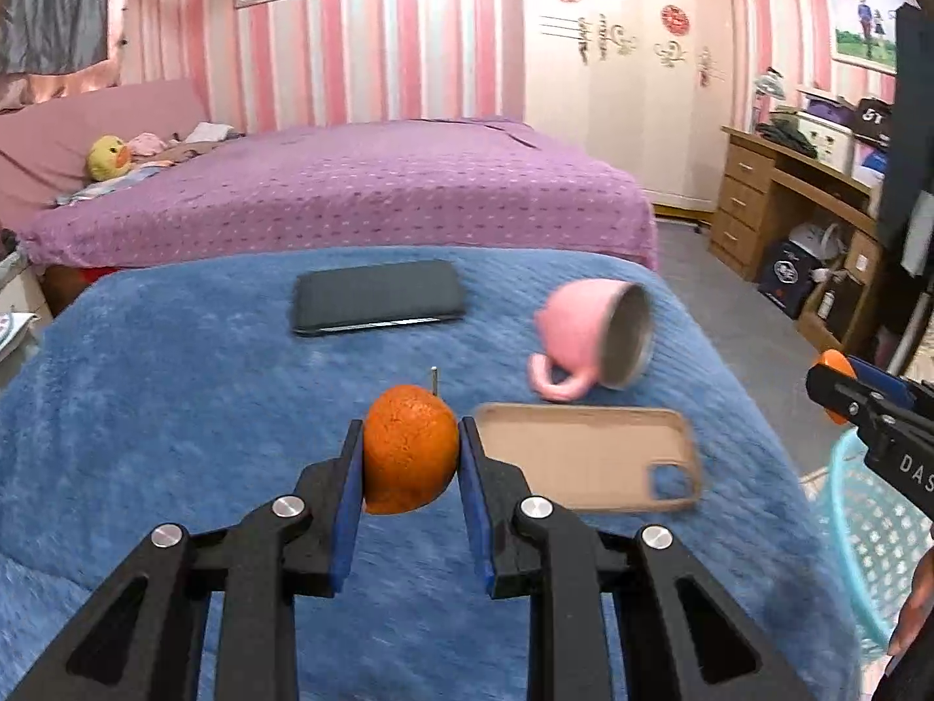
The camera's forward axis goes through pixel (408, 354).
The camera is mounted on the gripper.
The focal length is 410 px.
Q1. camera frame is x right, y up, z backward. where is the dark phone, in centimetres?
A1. -0.5, 3.5, -36.1

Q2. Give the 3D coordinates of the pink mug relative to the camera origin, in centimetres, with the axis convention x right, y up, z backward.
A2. 12.5, 0.5, -25.7

